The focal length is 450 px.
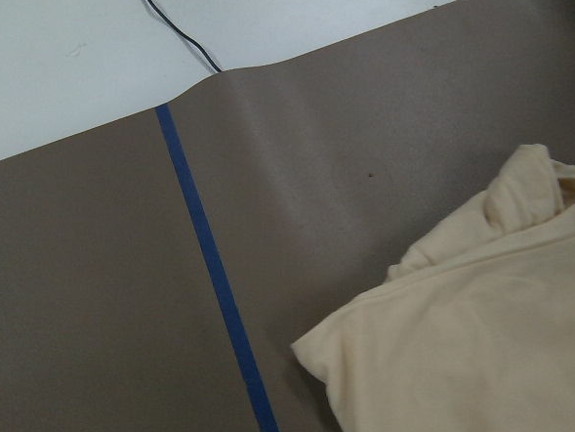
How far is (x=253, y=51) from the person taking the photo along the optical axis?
495mm

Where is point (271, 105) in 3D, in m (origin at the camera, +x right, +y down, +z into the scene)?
(-0.012, -0.083, 0.341)

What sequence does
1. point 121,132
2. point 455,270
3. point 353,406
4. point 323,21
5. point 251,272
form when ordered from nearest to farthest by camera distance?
point 353,406, point 455,270, point 251,272, point 121,132, point 323,21

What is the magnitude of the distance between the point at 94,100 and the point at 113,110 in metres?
0.028

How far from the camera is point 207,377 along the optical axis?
0.270 m

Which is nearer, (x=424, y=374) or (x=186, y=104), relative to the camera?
(x=424, y=374)

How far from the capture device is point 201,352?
0.905ft

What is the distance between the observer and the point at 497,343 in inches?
10.19

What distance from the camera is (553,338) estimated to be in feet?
0.848

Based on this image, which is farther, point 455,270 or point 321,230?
point 321,230

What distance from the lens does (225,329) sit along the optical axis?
0.280 meters

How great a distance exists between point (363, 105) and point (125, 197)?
0.184m

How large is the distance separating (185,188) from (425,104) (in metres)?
0.183

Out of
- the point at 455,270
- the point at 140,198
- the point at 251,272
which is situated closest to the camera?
the point at 455,270

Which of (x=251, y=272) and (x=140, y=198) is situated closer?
(x=251, y=272)

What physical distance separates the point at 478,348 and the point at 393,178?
12.1cm

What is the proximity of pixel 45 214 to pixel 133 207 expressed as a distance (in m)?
0.063

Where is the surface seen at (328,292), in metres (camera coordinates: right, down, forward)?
(0.026, 0.048, 0.286)

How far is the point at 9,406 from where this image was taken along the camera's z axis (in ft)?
0.891

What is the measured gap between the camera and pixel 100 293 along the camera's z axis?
29.5 cm

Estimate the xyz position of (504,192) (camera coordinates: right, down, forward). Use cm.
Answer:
(13.5, -1.5, 28.3)

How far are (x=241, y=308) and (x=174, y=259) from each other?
5.6cm

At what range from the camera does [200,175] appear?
32.2 centimetres
